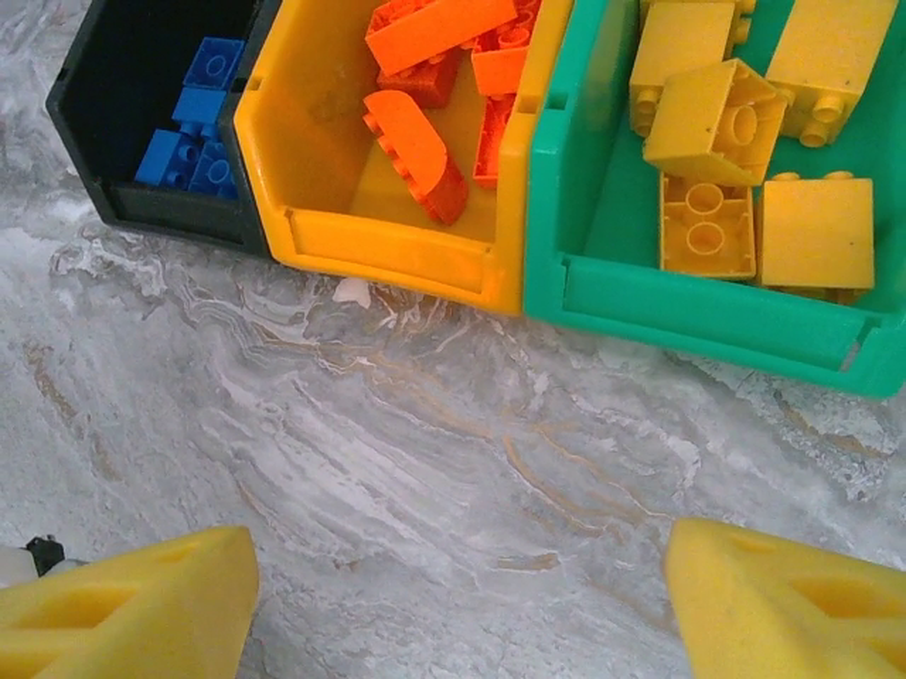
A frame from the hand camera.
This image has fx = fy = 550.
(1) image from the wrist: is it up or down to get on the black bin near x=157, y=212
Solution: up
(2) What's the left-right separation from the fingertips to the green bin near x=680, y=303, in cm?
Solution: 7.3 centimetres to the right
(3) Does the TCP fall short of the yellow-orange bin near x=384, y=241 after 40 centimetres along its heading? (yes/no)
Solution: no
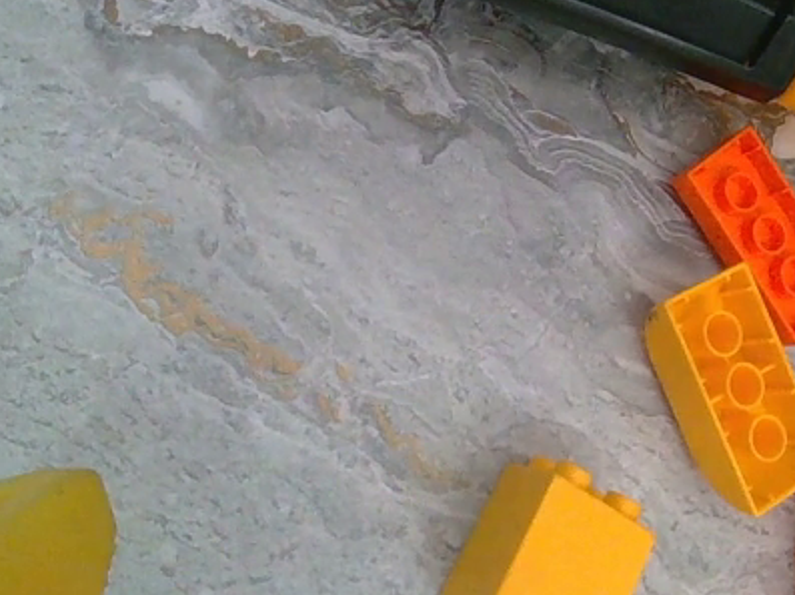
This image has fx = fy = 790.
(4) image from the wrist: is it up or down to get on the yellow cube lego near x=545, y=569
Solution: down
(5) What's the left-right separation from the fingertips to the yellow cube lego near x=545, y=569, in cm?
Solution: 1.1 centimetres to the right
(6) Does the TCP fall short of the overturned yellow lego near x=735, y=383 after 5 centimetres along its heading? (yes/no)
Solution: yes
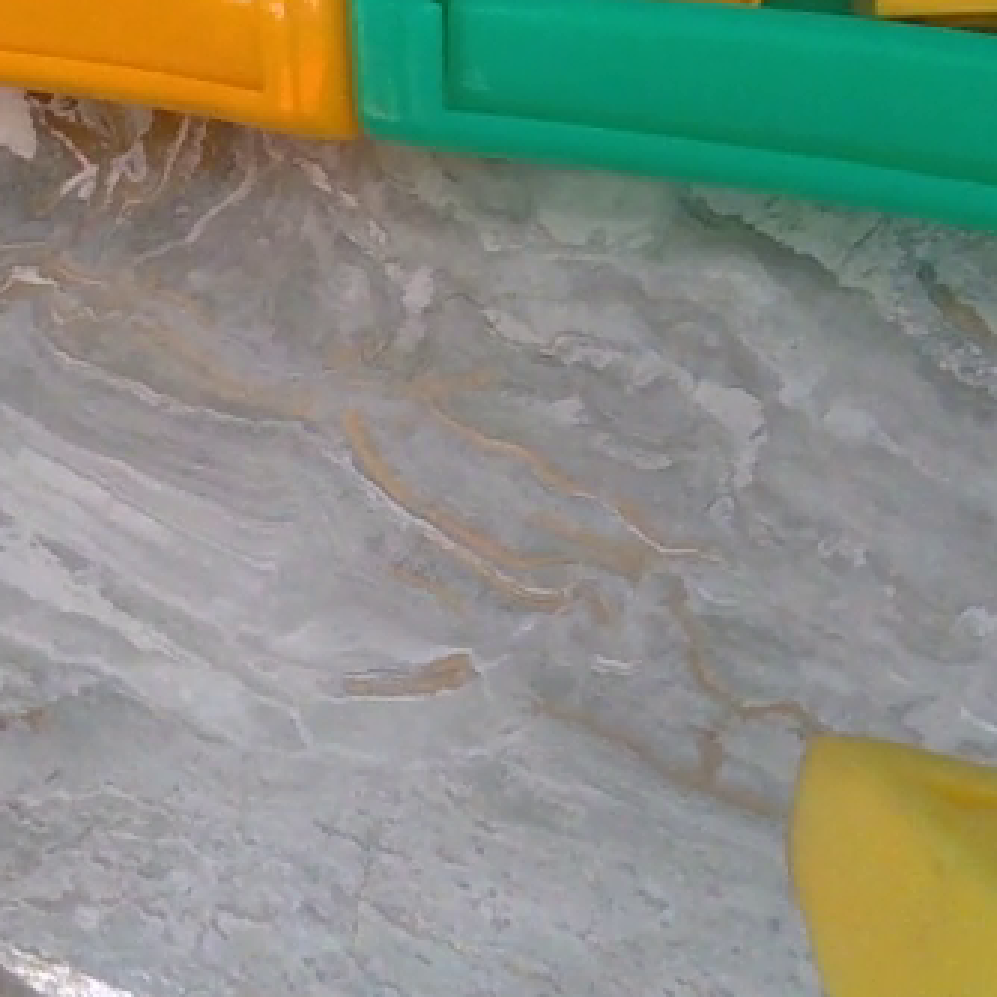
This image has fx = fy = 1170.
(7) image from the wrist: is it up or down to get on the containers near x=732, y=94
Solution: up
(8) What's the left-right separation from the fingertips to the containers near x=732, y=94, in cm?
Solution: 5.6 centimetres to the right
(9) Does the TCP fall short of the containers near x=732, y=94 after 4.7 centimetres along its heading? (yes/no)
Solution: yes
